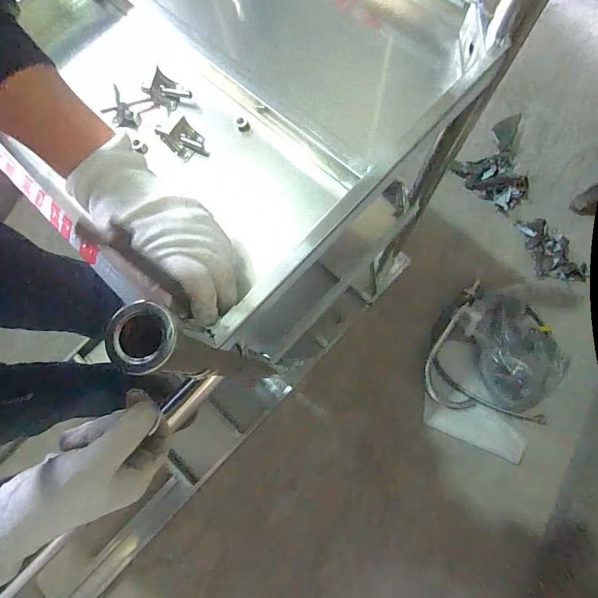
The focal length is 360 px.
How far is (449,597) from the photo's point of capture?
866mm

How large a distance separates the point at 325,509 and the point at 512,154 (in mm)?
1047

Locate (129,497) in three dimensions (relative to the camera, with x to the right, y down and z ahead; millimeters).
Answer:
(-121, 141, 253)

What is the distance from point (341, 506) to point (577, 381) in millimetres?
685

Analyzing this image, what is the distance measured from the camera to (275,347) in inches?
22.74

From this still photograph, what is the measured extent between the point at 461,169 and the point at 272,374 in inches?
30.62

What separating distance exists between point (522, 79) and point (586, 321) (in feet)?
2.472

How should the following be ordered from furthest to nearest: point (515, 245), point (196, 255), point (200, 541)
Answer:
point (515, 245), point (200, 541), point (196, 255)

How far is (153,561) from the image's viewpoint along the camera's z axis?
0.853 metres

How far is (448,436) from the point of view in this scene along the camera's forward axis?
0.875 m

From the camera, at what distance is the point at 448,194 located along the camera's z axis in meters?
1.007

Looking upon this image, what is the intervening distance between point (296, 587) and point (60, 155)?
940 millimetres

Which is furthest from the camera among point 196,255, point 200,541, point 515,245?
point 515,245

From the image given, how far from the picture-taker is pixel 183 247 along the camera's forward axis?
24.7 centimetres

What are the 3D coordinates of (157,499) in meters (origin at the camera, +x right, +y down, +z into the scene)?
(-0.340, 0.481, 0.853)

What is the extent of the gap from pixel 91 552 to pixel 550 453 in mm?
1135

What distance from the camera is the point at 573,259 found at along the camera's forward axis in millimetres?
949

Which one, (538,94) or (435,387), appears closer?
(435,387)

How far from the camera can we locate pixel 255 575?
82.1 centimetres

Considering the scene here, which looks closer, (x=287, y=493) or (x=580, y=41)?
(x=287, y=493)

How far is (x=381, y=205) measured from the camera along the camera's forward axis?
2.142 ft

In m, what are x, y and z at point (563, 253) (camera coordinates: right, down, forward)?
(0.691, -0.120, 0.929)

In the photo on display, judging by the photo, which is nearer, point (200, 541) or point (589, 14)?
point (200, 541)
